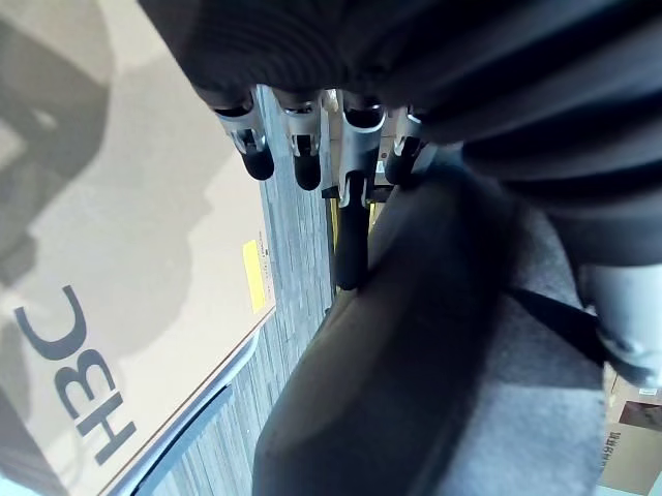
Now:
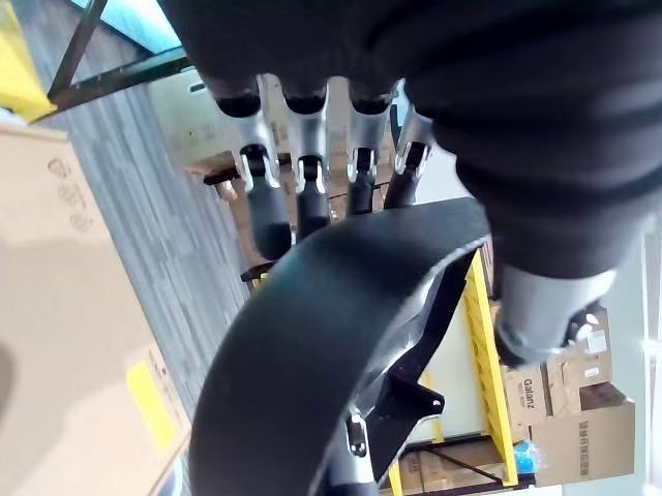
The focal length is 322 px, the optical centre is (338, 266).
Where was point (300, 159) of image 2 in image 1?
moved
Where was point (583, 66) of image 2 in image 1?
on the gripper
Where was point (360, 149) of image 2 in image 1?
moved
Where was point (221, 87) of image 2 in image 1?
on the gripper
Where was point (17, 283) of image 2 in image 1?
[183, 151]
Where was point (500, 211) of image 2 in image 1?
on the gripper
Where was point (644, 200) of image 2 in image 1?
on the gripper
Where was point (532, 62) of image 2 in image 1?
on the gripper
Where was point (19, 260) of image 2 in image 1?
[186, 132]
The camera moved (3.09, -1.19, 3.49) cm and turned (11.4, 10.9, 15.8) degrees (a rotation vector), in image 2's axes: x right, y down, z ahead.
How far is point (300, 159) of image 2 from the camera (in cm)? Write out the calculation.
Match in image 1: it moved, so can't triangulate
Estimated depth ≈ 15.0 cm
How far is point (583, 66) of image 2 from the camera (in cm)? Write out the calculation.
Match in image 1: it moves with the camera, so can't triangulate
Estimated depth ≈ 4.1 cm
